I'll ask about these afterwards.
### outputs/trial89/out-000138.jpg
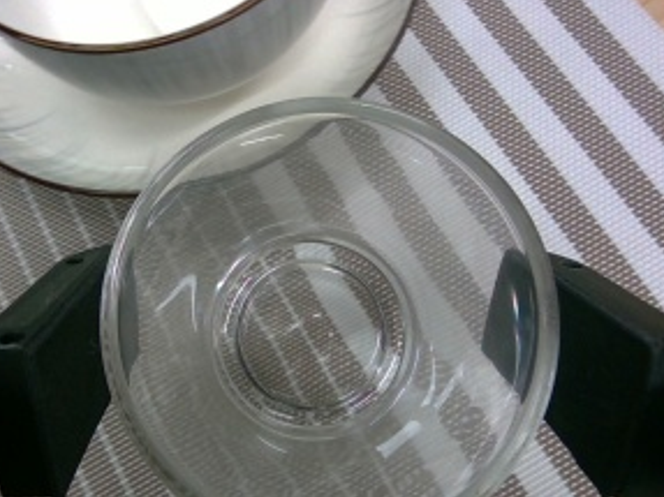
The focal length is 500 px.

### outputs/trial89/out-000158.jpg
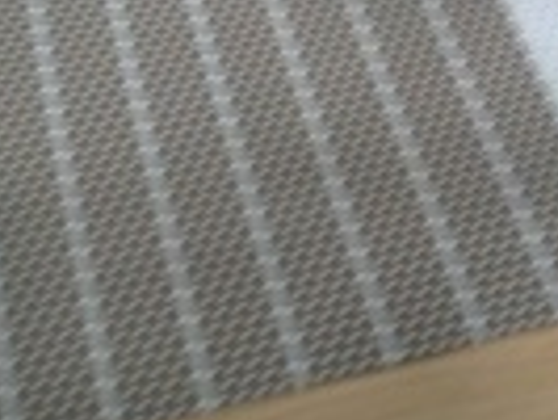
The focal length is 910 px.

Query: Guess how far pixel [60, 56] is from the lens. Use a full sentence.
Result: Pixel [60, 56] appears at a camera distance of 14.3 cm.
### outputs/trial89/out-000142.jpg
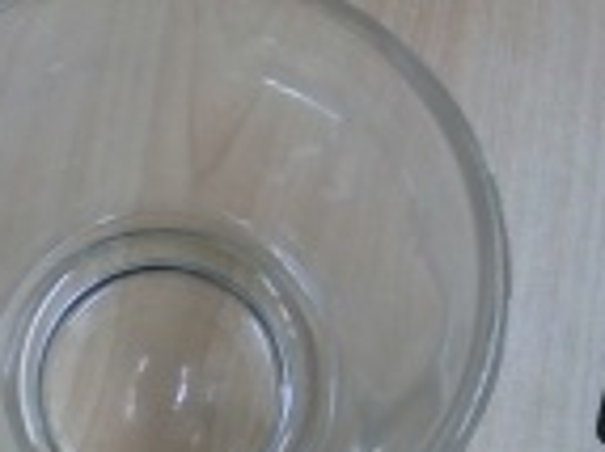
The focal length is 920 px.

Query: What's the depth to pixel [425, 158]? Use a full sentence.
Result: From the viewpoint of this photo, pixel [425, 158] is 19.7 cm away.
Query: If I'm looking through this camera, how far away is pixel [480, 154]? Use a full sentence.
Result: Measured from the camera, pixel [480, 154] is 20.0 cm away.
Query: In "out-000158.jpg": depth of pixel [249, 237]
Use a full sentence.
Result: The camera sees pixel [249, 237] at a depth of 13.2 cm.
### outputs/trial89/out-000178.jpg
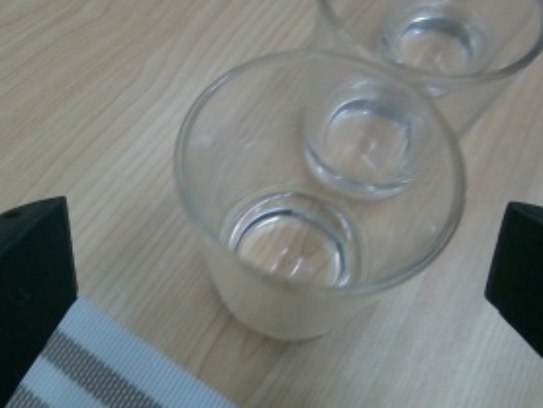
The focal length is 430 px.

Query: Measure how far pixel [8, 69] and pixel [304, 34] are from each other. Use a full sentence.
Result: Pixel [8, 69] and pixel [304, 34] sit about 16.9 cm from each other.
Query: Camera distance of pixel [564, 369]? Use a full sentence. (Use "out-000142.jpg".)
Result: The depth at pixel [564, 369] is 18.7 cm.
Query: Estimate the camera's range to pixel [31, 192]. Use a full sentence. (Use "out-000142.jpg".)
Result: From the lens, pixel [31, 192] is about 18.4 cm away.
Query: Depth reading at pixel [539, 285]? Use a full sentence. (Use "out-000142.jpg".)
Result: The depth of pixel [539, 285] is 19.2 cm.
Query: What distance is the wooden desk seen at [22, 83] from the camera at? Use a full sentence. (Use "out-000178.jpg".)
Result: The camera sees the wooden desk seen at [22, 83] at a depth of 22.2 cm.
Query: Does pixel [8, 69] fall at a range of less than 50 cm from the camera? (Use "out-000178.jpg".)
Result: Yes
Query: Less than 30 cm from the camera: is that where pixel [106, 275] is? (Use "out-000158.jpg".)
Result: Yes
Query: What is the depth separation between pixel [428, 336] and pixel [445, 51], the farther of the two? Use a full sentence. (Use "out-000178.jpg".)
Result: Pixel [445, 51] sits deeper in the scene than pixel [428, 336], by 7.3 cm.
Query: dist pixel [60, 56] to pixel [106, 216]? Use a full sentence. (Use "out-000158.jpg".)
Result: The straight-line distance between pixel [60, 56] and pixel [106, 216] is 2.9 cm.
